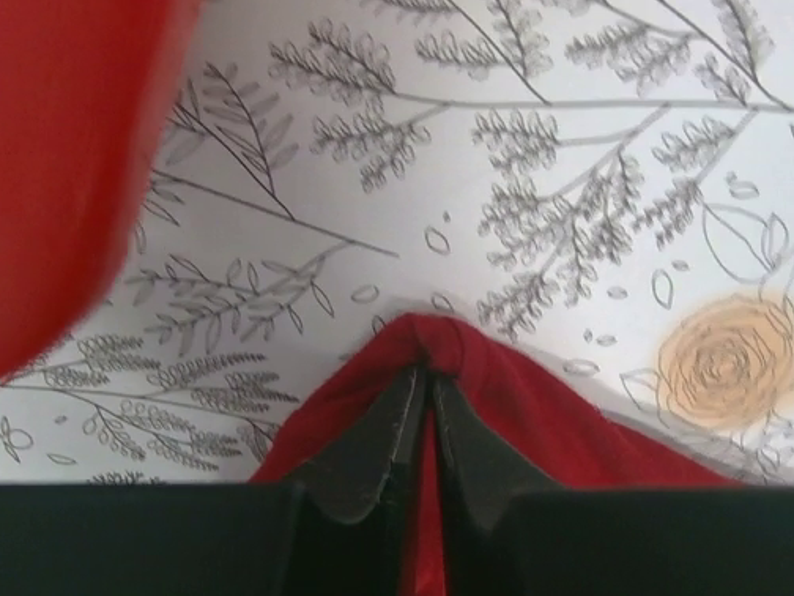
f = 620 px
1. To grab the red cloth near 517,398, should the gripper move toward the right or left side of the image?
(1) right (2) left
1
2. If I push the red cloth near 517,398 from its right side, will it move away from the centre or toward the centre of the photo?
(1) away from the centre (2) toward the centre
2
